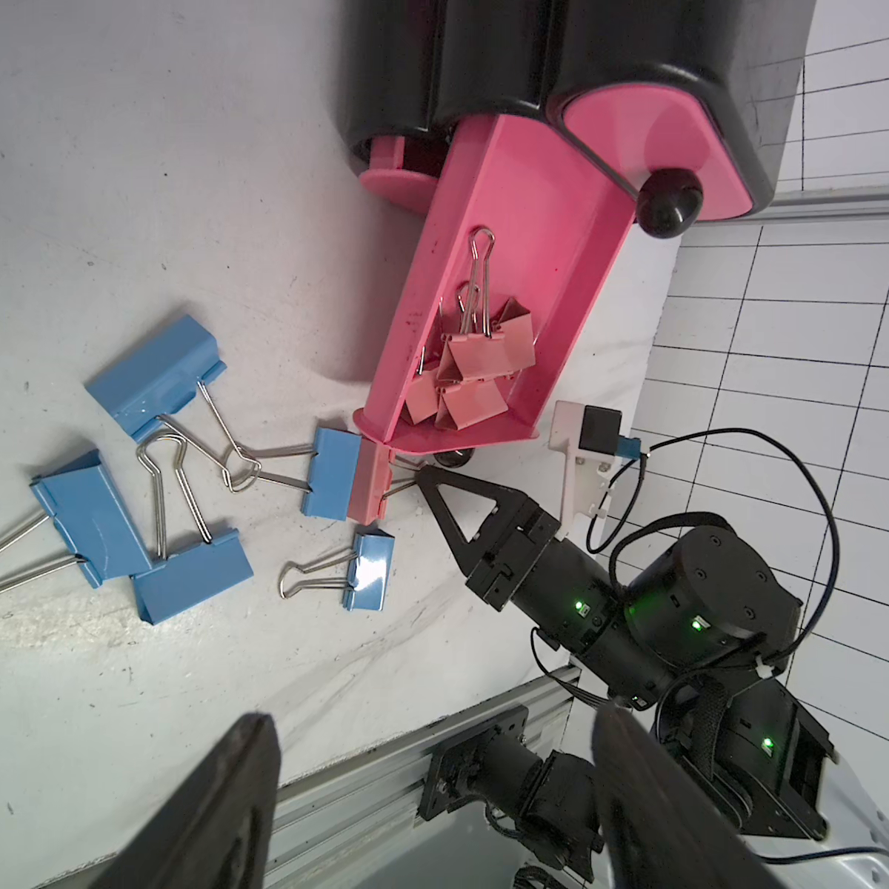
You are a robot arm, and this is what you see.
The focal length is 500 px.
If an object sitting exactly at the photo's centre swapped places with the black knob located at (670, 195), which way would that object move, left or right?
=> right
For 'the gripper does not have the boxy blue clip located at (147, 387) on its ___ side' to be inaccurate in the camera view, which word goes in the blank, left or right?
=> left
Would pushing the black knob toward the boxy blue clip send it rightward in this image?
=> no
